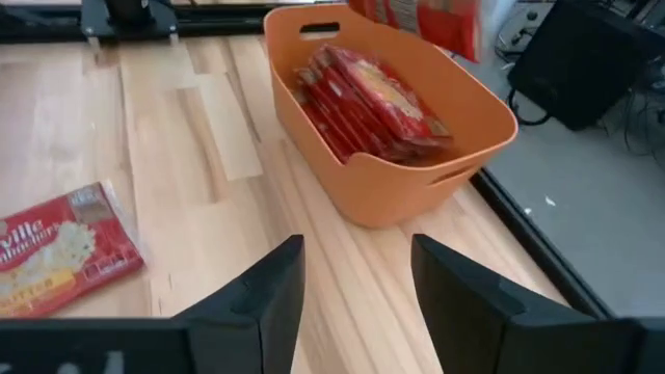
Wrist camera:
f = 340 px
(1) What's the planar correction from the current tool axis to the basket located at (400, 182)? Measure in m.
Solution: The gripper should go 0.049 metres to the right and 0.038 metres down.
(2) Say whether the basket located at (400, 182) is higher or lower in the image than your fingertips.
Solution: In the image, the basket located at (400, 182) appears higher than the fingertips.
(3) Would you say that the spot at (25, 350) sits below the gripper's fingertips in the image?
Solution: Yes.
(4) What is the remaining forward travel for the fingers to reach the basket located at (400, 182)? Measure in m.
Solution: 0.170 metres more.
